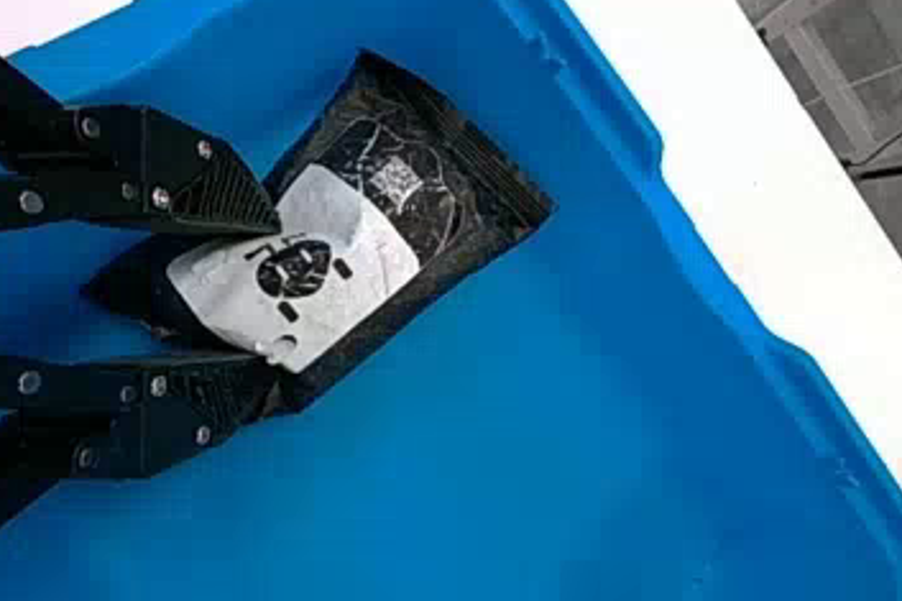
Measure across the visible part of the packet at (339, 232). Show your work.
Actual span ~ 11.7 cm
Edge pixels: (208, 343), (470, 123)
Span in pixels = sqrt((470 - 208)**2 + (343 - 123)**2) = 342 px
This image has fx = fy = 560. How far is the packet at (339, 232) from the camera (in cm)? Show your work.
Depth = focal length * actual span / span in pixels = 560 * 11.7 / 342 = 19.2 cm
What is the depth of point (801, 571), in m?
0.23
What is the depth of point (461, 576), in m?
0.21
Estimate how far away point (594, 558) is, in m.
0.23
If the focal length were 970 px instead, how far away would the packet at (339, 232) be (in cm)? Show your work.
Depth = focal length * actual span / span in pixels = 970 * 11.7 / 342 = 33.2 cm
